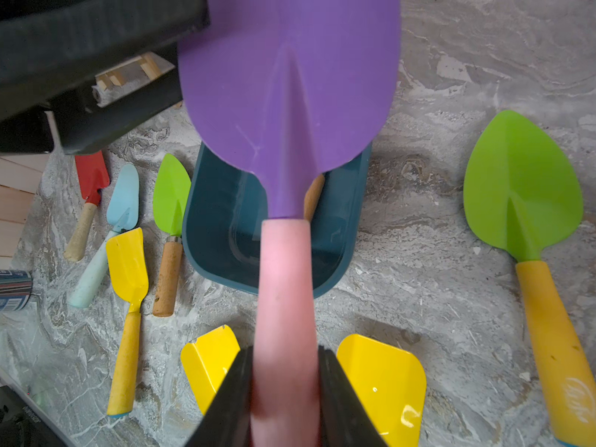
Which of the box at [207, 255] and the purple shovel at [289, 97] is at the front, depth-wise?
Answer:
I'd say the purple shovel.
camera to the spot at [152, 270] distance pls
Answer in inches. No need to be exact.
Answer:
Somewhere near 13 inches.
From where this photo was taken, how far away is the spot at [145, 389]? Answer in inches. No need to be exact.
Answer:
About 12 inches.
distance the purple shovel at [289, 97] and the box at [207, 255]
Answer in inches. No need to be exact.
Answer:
Looks like 8 inches.
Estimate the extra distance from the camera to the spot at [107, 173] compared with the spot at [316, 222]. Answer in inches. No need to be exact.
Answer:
Looks like 5 inches.
